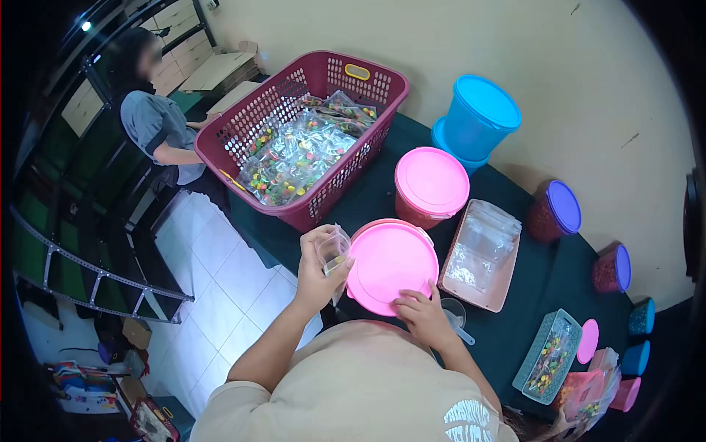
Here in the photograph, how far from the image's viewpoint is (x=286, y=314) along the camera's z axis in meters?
0.327

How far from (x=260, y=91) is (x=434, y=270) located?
73.0cm

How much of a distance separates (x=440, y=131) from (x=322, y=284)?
59.0 cm

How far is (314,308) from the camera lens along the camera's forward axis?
1.081ft

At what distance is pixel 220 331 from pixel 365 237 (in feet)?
4.857

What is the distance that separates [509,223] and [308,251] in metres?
0.662

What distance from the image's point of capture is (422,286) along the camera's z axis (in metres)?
0.465

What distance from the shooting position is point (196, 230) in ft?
5.380

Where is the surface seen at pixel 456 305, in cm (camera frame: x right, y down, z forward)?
(29.6, 24.1, 59.3)

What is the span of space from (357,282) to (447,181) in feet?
1.182

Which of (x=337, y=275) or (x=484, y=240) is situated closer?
(x=337, y=275)

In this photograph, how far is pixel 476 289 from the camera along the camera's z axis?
0.640 meters

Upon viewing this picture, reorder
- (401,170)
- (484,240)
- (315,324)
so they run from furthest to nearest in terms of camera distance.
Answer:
(315,324) → (484,240) → (401,170)

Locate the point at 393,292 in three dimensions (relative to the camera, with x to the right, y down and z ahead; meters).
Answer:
(0.077, 0.145, 0.464)

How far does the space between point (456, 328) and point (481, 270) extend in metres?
0.217

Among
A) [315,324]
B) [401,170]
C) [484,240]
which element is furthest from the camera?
[315,324]

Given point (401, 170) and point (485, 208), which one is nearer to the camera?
point (401, 170)

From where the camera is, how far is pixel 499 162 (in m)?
0.827

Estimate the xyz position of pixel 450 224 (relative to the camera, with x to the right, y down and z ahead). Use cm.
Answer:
(33.5, 0.0, 75.9)

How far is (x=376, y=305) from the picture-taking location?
0.456 metres

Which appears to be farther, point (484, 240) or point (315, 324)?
point (315, 324)

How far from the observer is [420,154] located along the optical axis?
0.592 meters

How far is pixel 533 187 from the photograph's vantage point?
2.517ft
